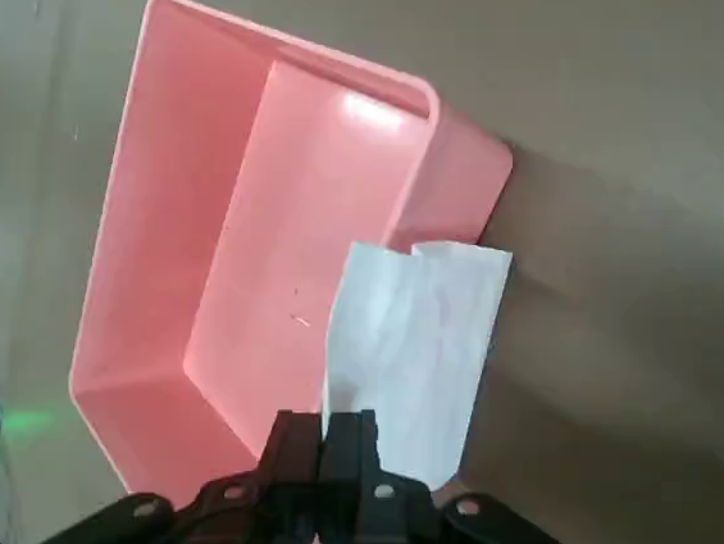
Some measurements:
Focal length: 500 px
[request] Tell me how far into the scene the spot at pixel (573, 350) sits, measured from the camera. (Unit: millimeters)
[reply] 256 millimeters
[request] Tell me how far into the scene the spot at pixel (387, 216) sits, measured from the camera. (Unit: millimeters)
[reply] 324 millimeters
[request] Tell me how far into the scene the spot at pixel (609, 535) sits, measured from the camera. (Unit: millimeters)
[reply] 246 millimeters
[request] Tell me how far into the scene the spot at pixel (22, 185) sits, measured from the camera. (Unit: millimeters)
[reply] 757 millimeters
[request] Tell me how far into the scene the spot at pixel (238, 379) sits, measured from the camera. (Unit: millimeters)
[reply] 423 millimeters
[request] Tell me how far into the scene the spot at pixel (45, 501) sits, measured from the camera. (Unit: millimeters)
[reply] 722 millimeters
